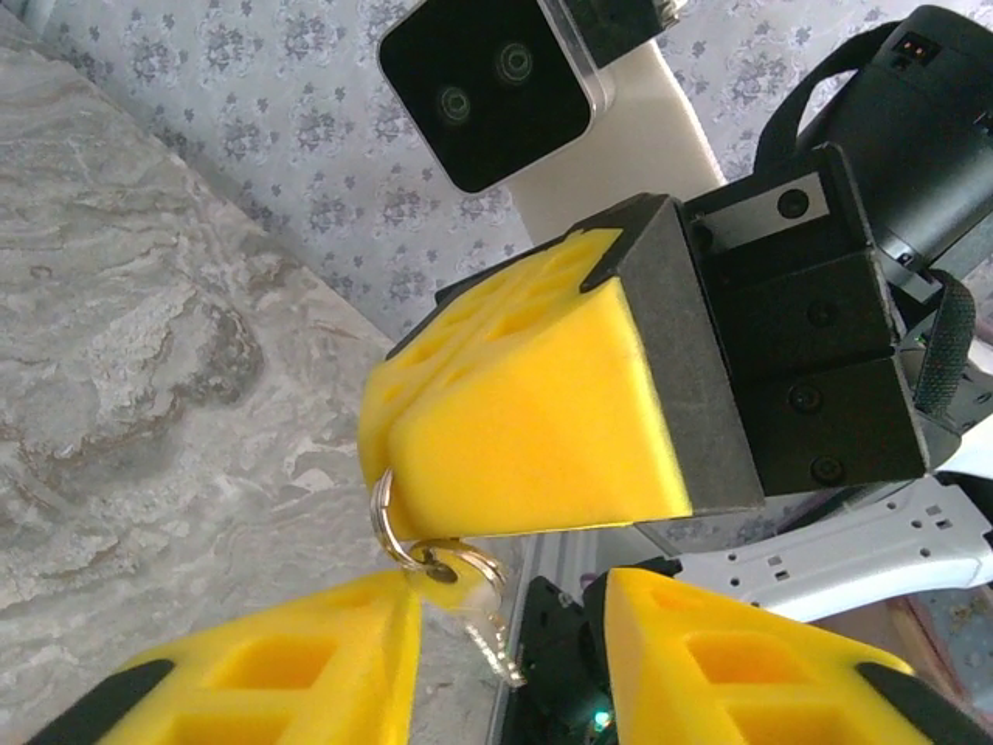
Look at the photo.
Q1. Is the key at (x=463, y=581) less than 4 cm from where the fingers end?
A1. Yes

